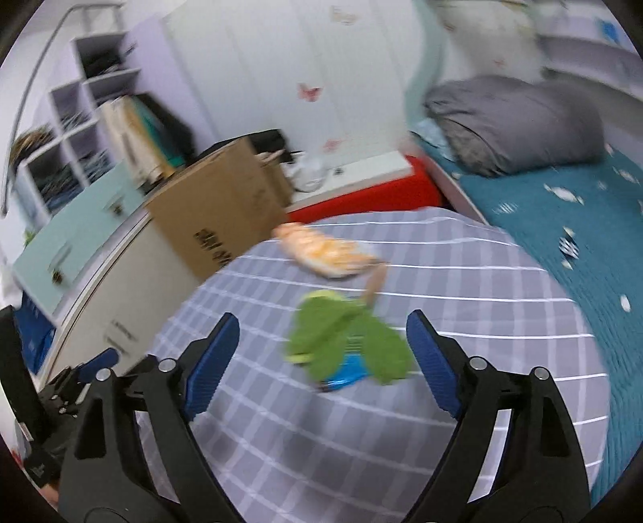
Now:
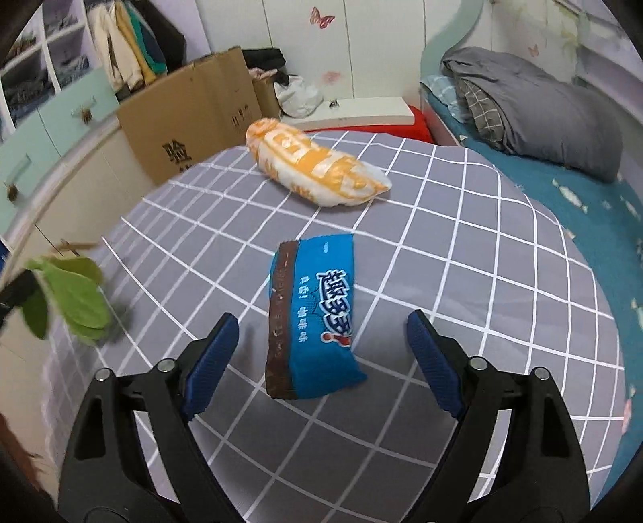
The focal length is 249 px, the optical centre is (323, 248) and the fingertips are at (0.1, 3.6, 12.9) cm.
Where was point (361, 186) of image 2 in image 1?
[358, 261]
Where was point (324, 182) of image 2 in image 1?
[332, 263]
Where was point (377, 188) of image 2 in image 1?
[370, 259]
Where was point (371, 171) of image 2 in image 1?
[363, 249]
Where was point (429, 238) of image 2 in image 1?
[412, 284]
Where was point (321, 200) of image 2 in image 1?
[332, 274]
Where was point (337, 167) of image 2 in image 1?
[339, 252]
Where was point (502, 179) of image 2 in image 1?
[464, 225]
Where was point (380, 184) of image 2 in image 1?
[371, 256]
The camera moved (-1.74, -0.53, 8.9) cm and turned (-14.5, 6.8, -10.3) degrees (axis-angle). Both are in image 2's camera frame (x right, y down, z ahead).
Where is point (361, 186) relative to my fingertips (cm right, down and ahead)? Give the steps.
Same point in image 1: (358, 261)
Lens distortion: small
Without the rotation = (358, 261) rotated by (14.5, -6.8, 10.3) degrees = (331, 201)
Parallax in x = 331 - 361 = -30 px
Pixels from centre = 331 - 323 = 8 px
Depth = (focal length * move right - pixels from centre * move ahead) / parallax = (249 * (-1.74) - 8 * 8.9) / (-30) = (-433.26 - 71.2) / (-30) = -504.46 / (-30) = 16.8 cm
Right of the camera ≈ 2.7 cm
Down from the camera ≈ -4.3 cm
Offset = (right, down, depth) - fingertips = (2.7, -4.3, 16.8) - (0.1, 3.6, 12.9) = (2.6, -7.9, 3.9) cm
Between the fingers? no
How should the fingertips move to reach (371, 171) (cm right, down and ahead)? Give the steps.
Same point in image 1: (363, 249)
Lens distortion: small
Without the rotation = (363, 249) rotated by (14.5, -6.8, 10.3) degrees = (339, 190)
Parallax in x = 339 - 371 = -32 px
Pixels from centre = 339 - 323 = 16 px
Depth = (focal length * move right - pixels from centre * move ahead) / parallax = (249 * (-1.74) - 16 * 8.9) / (-32) = (-433.26 - 142.4) / (-32) = -575.66 / (-32) = 18.0 cm
Right of the camera ≈ 3.7 cm
Down from the camera ≈ -5.8 cm
Offset = (right, down, depth) - fingertips = (3.7, -5.8, 18.0) - (0.1, 3.6, 12.9) = (3.6, -9.4, 5.1) cm
Between the fingers? no
